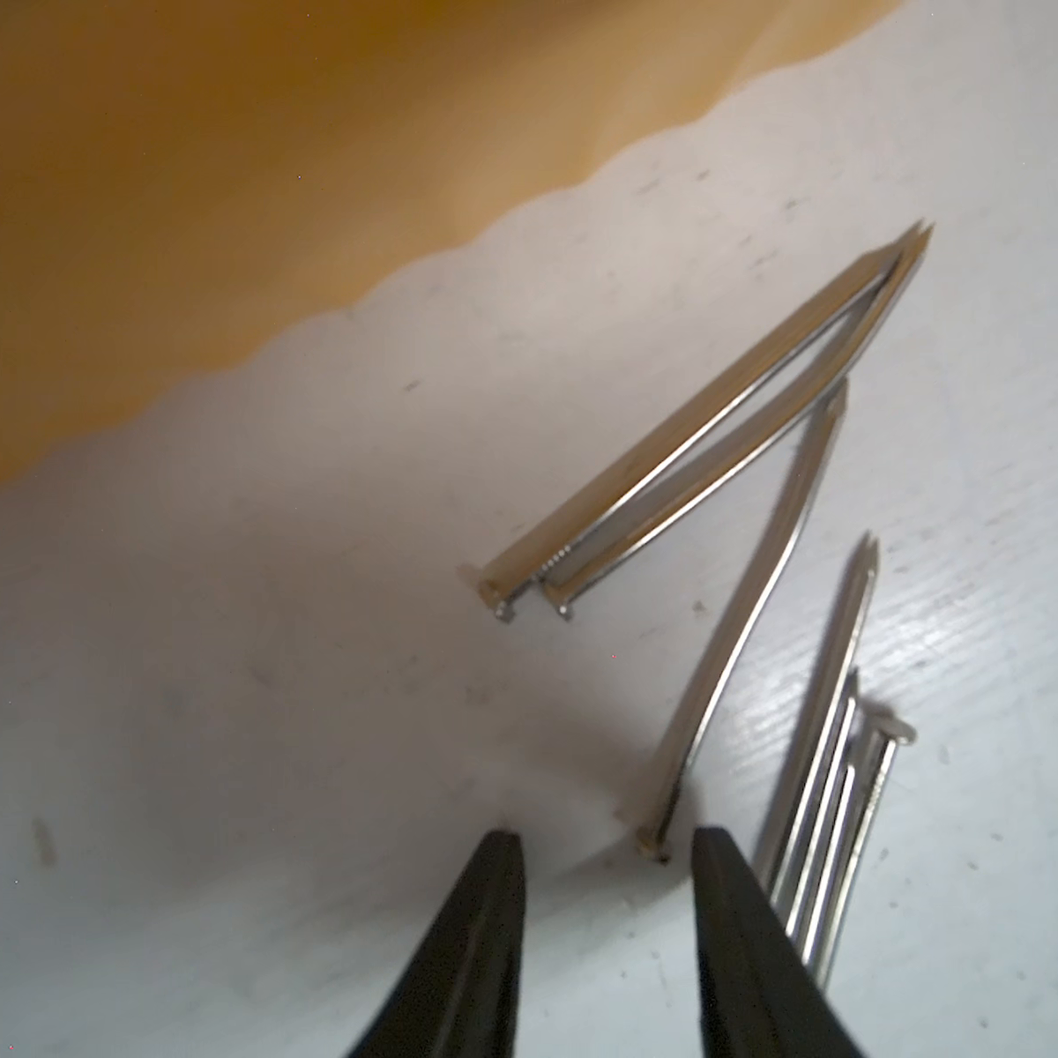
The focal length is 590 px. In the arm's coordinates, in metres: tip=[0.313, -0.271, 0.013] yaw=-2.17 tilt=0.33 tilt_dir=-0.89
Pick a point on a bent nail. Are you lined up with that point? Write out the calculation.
Bent nail: pixel (748, 623)
Where the gripper would land: (614, 843)
Offset right in the image: about 0.021 m
Offset up in the image: about 0.035 m
Image right, in the arm's axes = (cos(yaw), sin(yaw)) = (cos(-2.17), sin(-2.17)) = (-0.564, -0.826)
Image up, in the arm's axes = (-sin(yaw), cos(yaw)) = (0.826, -0.564)
Move = offset right * image right + offset up * image up = 0.021 * (-0.564, -0.826) + 0.035 * (0.826, -0.564) = (0.017, -0.037) m
Target = tip + move = (0.313, -0.271) + (0.017, -0.037) = (0.330, -0.308) m
Distance to move = sqrt(0.017^2 + (-0.037)^2) = 0.041 m
Lined up (within 0.02 m)? 0.041 >= 0.02, so no
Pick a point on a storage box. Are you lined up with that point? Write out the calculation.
Storage box: pixel (52, 231)
Where the gripper would land: (614, 843)
Offset right in the image: about -0.071 m
Offset up in the image: about 0.087 m
Image right, in the arm's axes = (cos(yaw), sin(yaw)) = (cos(-2.17), sin(-2.17)) = (-0.564, -0.826)
Image up, in the arm's axes = (-sin(yaw), cos(yaw)) = (0.826, -0.564)
Move = offset right * image right + offset up * image up = -0.071 * (-0.564, -0.826) + 0.087 * (0.826, -0.564) = (0.112, 0.010) m
Target = tip + move = (0.313, -0.271) + (0.112, 0.010) = (0.425, -0.261) m
Distance to move = sqrt(0.112^2 + 0.010^2) = 0.112 m
Lined up (within 0.02 m)? 0.112 >= 0.02, so no
